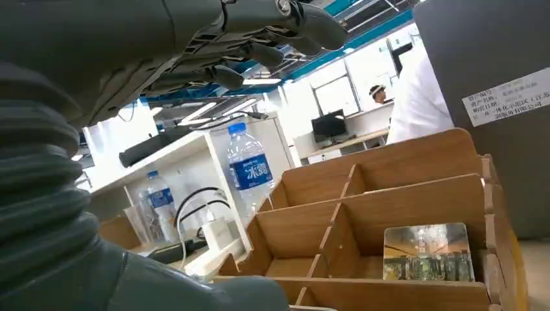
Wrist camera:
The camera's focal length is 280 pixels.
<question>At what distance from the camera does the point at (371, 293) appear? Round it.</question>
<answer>~15 cm</answer>
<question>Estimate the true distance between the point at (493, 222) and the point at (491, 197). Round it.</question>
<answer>~2 cm</answer>
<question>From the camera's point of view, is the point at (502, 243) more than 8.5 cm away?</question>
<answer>yes</answer>
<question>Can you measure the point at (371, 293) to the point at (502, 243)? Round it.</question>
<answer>~8 cm</answer>
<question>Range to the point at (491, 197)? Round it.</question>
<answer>~16 cm</answer>
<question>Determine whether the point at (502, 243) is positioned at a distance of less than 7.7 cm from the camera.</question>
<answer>no</answer>
